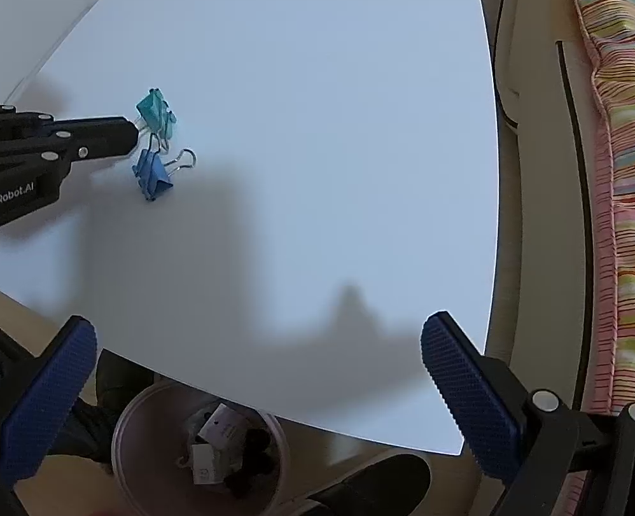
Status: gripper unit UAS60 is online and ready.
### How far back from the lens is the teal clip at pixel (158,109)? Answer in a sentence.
The depth is 182 mm.

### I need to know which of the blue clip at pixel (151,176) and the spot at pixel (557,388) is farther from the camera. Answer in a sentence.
The farther one is the spot at pixel (557,388).

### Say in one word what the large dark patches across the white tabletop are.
Shadows

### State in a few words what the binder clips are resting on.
the white tabletop

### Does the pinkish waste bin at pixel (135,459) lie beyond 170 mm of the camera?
yes

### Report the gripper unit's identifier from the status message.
The gripper unit's identifier is UAS60.

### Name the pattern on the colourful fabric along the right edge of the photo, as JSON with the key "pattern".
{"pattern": "striped"}

